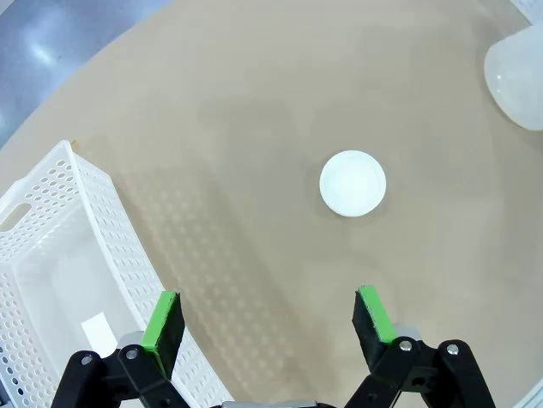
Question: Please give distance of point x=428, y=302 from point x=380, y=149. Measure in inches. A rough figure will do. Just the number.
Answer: 5

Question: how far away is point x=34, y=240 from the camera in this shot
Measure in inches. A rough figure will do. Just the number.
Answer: 11

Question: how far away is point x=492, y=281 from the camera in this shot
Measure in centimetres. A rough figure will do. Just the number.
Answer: 23

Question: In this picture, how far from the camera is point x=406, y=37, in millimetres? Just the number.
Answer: 268

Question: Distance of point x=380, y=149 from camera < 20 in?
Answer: yes

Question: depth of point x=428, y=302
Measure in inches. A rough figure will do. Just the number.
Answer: 9

